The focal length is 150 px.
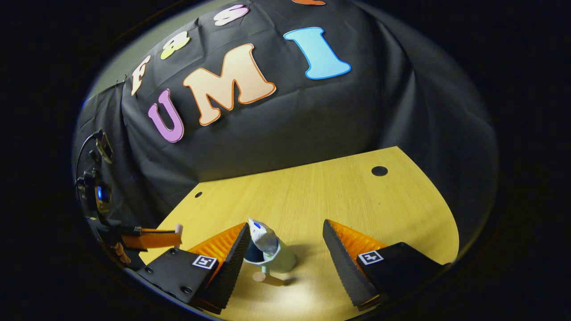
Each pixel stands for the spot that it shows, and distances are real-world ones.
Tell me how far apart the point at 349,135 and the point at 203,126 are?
64.8cm

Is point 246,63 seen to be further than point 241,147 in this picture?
No

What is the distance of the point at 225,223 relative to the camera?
16.15 inches

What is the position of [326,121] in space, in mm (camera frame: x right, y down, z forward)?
(152, -184, 501)

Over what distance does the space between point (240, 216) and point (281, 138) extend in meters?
0.37

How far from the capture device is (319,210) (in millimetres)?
346

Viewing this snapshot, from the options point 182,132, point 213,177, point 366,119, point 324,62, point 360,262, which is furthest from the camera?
point 213,177

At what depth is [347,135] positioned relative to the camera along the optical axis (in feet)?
1.69

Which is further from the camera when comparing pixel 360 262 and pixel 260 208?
pixel 260 208

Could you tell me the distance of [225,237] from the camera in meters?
0.11

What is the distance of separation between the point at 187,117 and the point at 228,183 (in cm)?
44.7

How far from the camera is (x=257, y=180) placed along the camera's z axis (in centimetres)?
61.4

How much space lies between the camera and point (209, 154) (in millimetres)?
661

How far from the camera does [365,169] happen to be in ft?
1.40

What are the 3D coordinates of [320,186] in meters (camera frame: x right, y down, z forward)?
(0.109, 0.078, 0.436)

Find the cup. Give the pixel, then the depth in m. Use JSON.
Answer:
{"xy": [274, 258], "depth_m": 0.174}

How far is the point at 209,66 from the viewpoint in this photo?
0.42 m

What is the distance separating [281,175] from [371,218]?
39.2 cm
